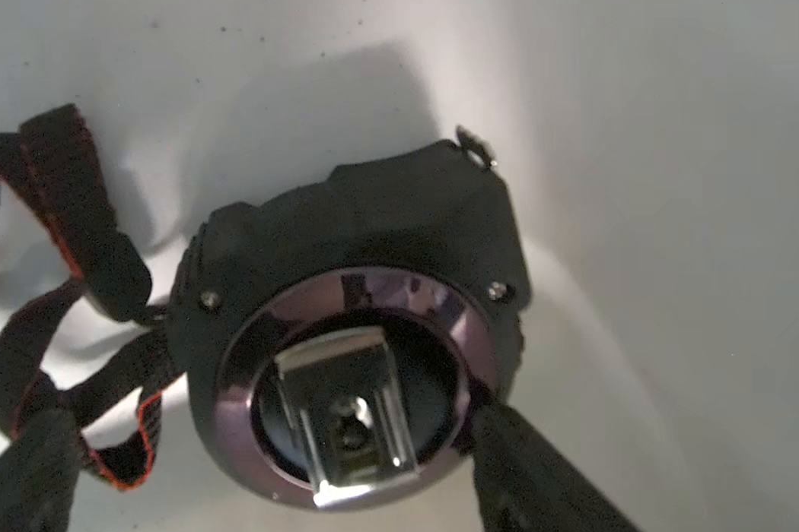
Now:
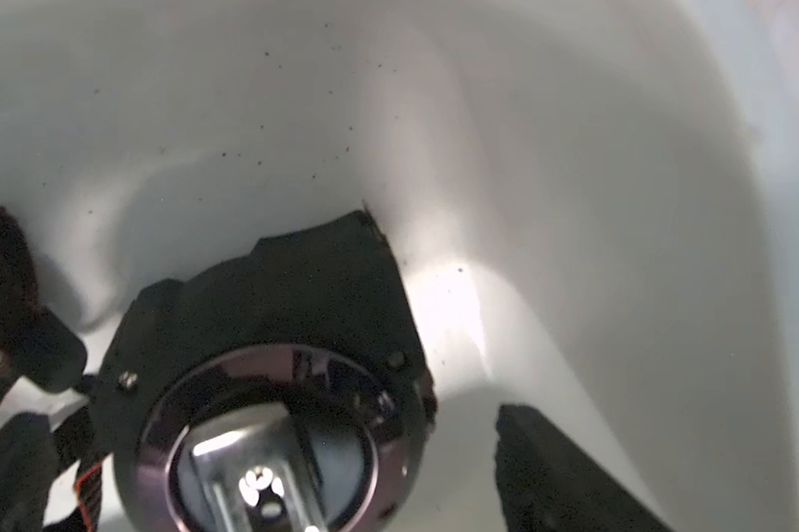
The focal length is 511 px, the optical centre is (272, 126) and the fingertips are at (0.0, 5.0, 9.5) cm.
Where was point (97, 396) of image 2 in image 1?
[175, 314]
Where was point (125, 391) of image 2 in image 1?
[207, 309]
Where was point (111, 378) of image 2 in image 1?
[191, 296]
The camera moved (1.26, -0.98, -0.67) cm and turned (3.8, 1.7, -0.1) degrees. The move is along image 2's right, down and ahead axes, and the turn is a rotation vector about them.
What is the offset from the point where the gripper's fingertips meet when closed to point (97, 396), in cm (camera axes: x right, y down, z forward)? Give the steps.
Same point in image 1: (175, 314)
Lens distortion: small
Without the rotation = (175, 314) rotated by (-3.8, -1.7, 0.1) degrees = (156, 355)
Shift in x = 156 − 97 = 59 px
Pixels from centre = 156 − 272 = -116 px
Depth = (focal length × move right − pixels from centre × move ahead) ÷ shift = (511 × 1.26 − (-116) × (-0.67)) ÷ 59 = (643.86 − 77.72) ÷ 59 = 566.14 ÷ 59 = 9.6 cm
Right of the camera ≈ -3.3 cm
Down from the camera ≈ 4.7 cm
Offset = (right, down, depth) − fingertips = (-3.3, 4.7, 9.6) − (0.0, 5.0, 9.5) = (-3.3, -0.3, 0.1) cm
Is that point where the fingertips would close? maybe
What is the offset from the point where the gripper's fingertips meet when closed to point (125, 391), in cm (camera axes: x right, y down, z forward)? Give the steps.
Same point in image 1: (207, 309)
Lens distortion: small
Without the rotation = (207, 309) rotated by (-3.8, -1.7, 0.1) degrees = (189, 349)
Shift in x = 189 − 125 = 64 px
Pixels from centre = 189 − 272 = -83 px
Depth = (focal length × move right − pixels from centre × move ahead) ÷ shift = (511 × 1.26 − (-83) × (-0.67)) ÷ 64 = (643.86 − 55.61) ÷ 64 = 588.25 ÷ 64 = 9.2 cm
Right of the camera ≈ -2.6 cm
Down from the camera ≈ 4.4 cm
Offset = (right, down, depth) − fingertips = (-2.6, 4.4, 9.2) − (0.0, 5.0, 9.5) = (-2.6, -0.6, -0.3) cm
Is that point where the fingertips would close? maybe
